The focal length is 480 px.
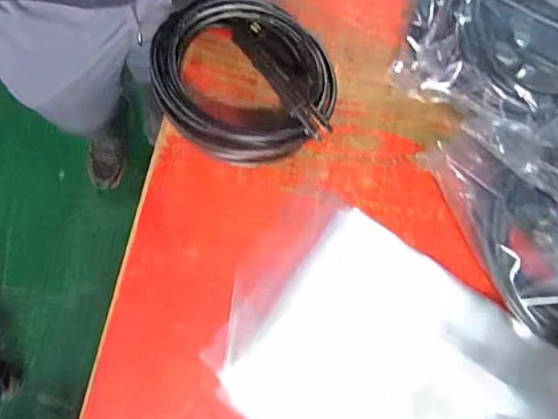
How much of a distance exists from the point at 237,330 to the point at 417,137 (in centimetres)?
35.3

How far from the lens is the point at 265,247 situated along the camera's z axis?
63.5cm

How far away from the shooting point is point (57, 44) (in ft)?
1.950

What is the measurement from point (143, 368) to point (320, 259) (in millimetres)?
256

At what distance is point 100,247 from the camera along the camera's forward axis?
1.433m

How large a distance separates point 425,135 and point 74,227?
1115 mm

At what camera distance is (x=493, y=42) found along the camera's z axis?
595 mm

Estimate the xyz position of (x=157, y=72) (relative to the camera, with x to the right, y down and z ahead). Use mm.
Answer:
(-159, -179, 600)

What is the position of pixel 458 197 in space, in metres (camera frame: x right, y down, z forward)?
(0.234, -0.019, 0.655)

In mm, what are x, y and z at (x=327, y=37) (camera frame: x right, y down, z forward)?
(71, -256, 691)

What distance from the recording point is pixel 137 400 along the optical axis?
58.8 centimetres

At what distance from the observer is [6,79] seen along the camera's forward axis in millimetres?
655

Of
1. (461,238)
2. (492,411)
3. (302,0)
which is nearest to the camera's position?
(492,411)

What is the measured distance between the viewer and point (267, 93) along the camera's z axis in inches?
26.34

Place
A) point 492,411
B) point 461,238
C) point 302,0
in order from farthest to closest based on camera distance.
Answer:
point 302,0 > point 461,238 > point 492,411

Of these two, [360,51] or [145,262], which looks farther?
[360,51]

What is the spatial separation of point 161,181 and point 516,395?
0.489m

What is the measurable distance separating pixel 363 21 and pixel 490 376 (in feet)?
1.614

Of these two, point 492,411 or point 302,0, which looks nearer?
point 492,411

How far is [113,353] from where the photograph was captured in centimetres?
59.0

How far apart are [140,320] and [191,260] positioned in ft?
0.309

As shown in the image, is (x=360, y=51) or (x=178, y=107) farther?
(x=360, y=51)

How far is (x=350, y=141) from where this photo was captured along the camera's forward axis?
67.1 centimetres
